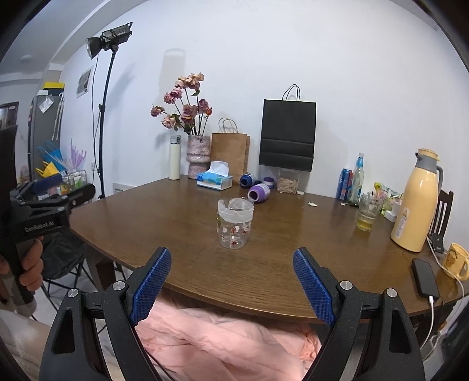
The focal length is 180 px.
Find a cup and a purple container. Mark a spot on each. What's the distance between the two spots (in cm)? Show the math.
Cup: pixel (234, 223), depth: about 33.6 cm
Purple container: pixel (258, 193), depth: about 63.7 cm
Difference in the image plane: about 11.2 cm
Depth difference = 63.7 - 33.6 = 30.1 cm
Total distance = sqrt(difference in the image plane^2 + depth difference^2) = sqrt(11.2^2 + 30.1^2) = 32.1 cm
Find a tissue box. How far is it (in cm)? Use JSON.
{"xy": [214, 178], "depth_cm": 77.6}
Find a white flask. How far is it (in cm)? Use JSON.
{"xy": [174, 158], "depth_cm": 88.4}
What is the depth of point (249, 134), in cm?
91.8
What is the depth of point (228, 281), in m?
0.267
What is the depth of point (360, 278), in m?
0.261
